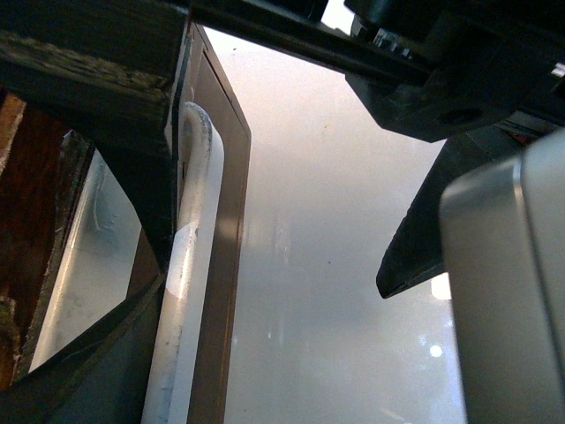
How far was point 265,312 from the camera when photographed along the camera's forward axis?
26.4 centimetres

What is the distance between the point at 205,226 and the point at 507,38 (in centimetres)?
8.0

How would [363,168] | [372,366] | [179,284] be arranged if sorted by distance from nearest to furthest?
[179,284] → [372,366] → [363,168]

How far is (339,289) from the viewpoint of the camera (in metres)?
0.256

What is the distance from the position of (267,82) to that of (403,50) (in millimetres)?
273

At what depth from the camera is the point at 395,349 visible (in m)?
0.234

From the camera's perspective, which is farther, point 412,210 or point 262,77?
point 262,77

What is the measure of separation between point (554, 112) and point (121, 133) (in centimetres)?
9.8

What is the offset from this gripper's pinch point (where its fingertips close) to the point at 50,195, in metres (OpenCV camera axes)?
(-0.077, -0.028, 0.000)

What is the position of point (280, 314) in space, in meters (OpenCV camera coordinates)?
(-0.002, 0.072, 0.261)

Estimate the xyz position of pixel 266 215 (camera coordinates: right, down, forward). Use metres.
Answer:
(-0.013, -0.001, 0.287)

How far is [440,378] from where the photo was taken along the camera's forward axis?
0.731 feet

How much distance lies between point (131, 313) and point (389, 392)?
0.205 metres

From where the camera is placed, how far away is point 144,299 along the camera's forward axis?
82mm

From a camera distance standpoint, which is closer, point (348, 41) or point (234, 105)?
point (348, 41)

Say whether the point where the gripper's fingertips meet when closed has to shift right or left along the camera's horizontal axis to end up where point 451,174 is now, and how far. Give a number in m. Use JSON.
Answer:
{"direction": "right", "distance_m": 0.047}

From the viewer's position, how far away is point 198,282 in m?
0.095

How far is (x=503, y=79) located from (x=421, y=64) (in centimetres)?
1.6

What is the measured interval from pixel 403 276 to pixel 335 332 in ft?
0.383

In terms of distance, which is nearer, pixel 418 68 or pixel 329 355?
pixel 418 68

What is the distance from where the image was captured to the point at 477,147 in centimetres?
10.3

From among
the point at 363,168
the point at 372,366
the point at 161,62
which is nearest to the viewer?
the point at 161,62

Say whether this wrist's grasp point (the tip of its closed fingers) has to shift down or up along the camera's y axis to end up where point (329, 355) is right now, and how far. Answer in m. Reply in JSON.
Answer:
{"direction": "down", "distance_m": 0.075}

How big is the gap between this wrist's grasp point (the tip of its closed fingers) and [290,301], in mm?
165

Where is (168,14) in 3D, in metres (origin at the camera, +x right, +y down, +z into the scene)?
(-0.018, -0.031, 0.054)

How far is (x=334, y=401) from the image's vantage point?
23.4 centimetres

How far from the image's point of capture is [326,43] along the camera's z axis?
6.6 centimetres
